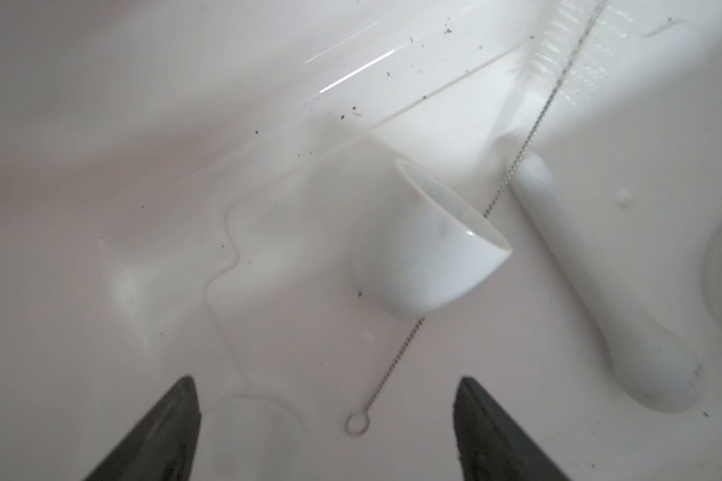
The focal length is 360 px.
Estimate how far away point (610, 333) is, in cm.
13.6
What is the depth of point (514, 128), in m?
0.133
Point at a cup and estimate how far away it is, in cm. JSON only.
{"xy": [426, 249], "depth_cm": 9.7}
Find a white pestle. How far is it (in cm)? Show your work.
Pixel: (658, 370)
Edge pixels: (510, 182), (687, 407)
Size in the image = √((687 - 510)² + (407 - 182)²) = 286 px
Physical size ≈ 10.9 cm
Depth = focal length × physical size / size in the image = 360 × 10.9 / 286 = 13.7 cm
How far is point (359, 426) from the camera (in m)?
0.141
